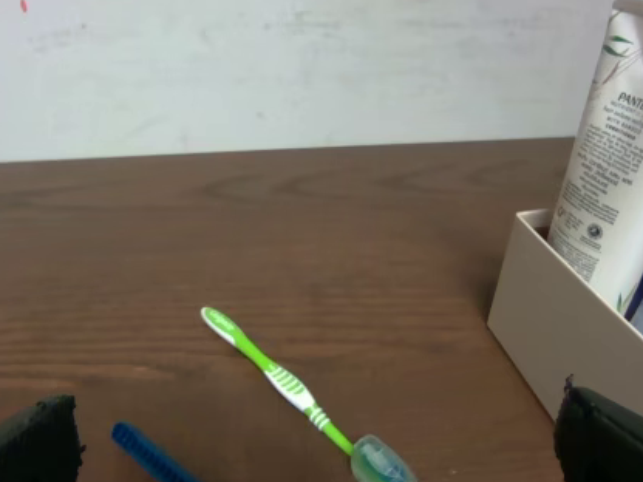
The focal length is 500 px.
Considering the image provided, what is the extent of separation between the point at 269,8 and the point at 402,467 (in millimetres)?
456

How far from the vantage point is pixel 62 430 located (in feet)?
0.290

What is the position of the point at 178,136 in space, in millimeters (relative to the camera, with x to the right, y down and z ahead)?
(-167, -121, 580)

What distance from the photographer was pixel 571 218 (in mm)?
265

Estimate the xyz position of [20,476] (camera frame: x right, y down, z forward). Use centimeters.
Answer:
(-4.7, 3.7, 7.6)

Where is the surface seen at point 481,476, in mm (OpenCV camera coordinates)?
(83, 122, 261)

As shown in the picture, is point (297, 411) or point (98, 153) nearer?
point (297, 411)

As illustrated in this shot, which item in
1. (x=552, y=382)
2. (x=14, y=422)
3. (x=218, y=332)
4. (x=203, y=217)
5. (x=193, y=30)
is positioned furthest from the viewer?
(x=193, y=30)

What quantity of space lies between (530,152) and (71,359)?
54.2 centimetres

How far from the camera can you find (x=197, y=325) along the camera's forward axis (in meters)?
0.350

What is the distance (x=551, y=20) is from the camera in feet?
1.868

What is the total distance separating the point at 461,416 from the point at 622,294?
0.358 ft

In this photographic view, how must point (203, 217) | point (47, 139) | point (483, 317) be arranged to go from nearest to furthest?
point (483, 317) < point (203, 217) < point (47, 139)

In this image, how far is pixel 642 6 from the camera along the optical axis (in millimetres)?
227

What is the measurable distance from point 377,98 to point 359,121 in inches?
1.35

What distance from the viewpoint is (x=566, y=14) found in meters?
0.568

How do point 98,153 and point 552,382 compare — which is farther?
point 98,153

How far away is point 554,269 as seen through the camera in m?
0.270

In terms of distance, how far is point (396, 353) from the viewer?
333mm

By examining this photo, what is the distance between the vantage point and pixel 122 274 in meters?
0.398

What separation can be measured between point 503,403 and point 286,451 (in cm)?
13.1

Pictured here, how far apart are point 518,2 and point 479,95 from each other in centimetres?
10.5

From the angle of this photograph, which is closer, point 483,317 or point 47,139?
point 483,317
